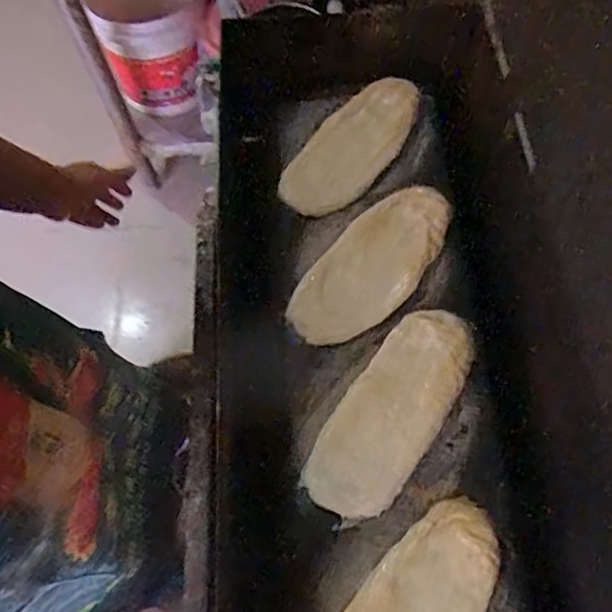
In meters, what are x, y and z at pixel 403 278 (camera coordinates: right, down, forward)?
(0.091, -0.025, 0.536)

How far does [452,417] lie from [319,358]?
4.97 inches

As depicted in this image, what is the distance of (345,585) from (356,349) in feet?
0.65

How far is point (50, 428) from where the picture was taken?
1.445 ft

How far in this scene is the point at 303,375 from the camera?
530 mm

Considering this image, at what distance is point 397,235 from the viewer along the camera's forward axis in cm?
55.4

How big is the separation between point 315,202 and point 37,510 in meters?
0.37

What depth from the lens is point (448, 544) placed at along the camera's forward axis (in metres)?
0.44

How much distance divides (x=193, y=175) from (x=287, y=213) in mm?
936

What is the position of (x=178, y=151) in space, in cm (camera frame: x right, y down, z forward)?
(-31.6, -38.4, 143.7)

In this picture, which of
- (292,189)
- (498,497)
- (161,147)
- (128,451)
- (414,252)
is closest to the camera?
(498,497)

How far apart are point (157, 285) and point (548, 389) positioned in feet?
3.90

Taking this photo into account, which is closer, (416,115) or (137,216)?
(416,115)

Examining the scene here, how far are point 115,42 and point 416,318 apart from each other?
101.0cm

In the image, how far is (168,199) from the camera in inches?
58.87

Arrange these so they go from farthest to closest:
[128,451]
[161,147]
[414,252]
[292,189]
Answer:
1. [161,147]
2. [128,451]
3. [292,189]
4. [414,252]

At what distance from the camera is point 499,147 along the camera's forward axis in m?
0.55

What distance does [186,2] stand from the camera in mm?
1180

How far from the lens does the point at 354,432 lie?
48.5 cm

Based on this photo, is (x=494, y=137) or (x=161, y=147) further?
(x=161, y=147)

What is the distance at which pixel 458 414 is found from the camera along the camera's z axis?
486mm

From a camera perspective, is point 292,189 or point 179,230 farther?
point 179,230

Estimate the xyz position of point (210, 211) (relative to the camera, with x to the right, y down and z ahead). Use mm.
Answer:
(-141, -140, 855)
